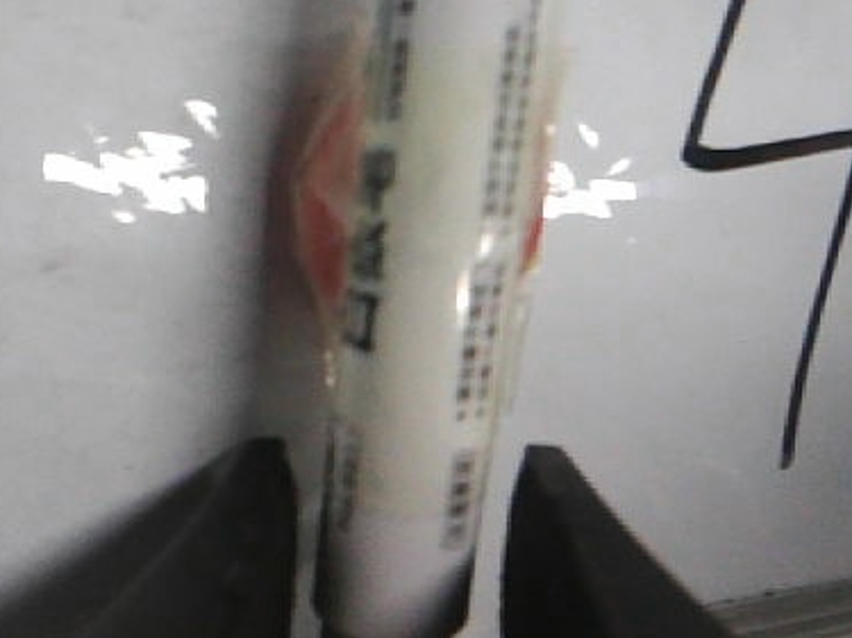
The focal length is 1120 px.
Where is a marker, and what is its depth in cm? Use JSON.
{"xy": [464, 60], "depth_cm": 9.9}
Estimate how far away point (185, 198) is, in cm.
11.4
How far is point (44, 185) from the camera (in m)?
0.107
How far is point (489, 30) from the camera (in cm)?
9.9
